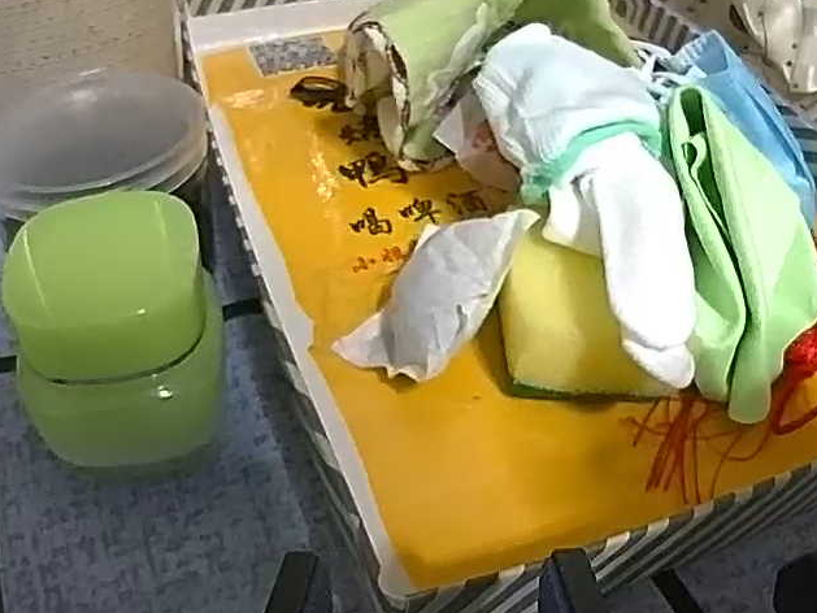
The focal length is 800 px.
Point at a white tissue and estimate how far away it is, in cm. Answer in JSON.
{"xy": [447, 286], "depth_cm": 21.9}
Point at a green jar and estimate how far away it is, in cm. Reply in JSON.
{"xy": [108, 291], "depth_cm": 16.6}
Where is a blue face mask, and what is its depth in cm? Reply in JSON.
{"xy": [743, 98], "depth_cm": 25.2}
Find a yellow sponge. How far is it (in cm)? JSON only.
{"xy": [563, 344], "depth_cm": 21.5}
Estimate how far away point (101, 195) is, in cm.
18.6
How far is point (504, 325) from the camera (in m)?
0.221
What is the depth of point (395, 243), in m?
0.268
